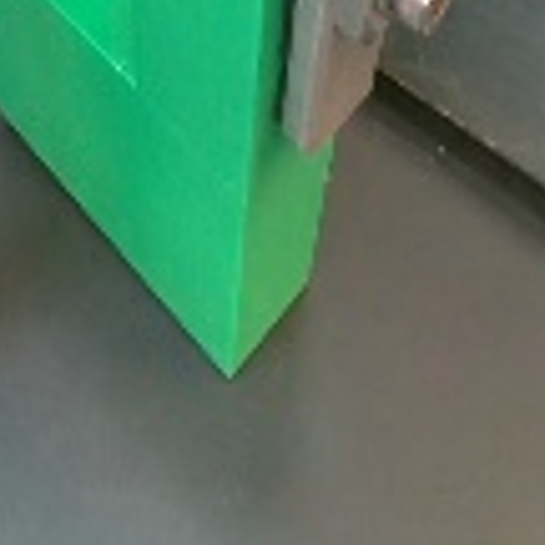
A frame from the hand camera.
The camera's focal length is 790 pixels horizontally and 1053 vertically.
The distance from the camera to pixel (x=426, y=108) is 228 mm.
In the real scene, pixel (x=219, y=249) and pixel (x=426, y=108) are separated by 85 mm, point to point.
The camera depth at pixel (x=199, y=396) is 191 mm.
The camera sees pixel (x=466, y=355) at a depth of 200 mm.
